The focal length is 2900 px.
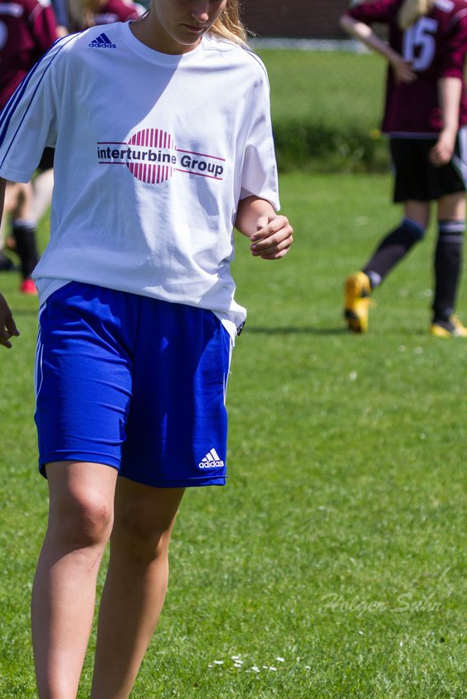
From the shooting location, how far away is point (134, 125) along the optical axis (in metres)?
6.13

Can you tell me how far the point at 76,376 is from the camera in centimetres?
597

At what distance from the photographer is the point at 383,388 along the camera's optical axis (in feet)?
46.1

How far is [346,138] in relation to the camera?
32.2m

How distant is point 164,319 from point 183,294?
0.22 ft

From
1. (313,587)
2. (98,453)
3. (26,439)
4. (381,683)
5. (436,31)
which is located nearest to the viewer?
(98,453)

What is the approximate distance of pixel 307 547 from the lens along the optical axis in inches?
381

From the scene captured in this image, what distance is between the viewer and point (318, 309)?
18.1m

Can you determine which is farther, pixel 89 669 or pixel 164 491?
pixel 89 669

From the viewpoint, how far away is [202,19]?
6.03 metres

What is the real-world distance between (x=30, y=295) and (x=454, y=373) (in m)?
4.53

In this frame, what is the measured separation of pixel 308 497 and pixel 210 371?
14.7 feet

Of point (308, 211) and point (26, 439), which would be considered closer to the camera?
point (26, 439)

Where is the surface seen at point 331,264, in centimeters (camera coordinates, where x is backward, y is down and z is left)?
(-2113, -62, -71)

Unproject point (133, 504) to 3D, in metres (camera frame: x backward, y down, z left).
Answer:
(-6.36, 0.34, 0.22)

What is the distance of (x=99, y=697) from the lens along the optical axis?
6.49 metres

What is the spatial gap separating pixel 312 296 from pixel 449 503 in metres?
8.31

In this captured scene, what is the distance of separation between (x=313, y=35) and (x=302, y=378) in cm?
4583

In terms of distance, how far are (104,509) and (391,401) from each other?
7701mm

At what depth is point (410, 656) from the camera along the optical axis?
26.1 feet

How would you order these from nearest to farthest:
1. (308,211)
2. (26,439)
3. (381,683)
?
(381,683) < (26,439) < (308,211)

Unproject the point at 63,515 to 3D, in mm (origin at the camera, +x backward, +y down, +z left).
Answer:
(-5912, 339, 347)

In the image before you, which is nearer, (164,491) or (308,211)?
(164,491)
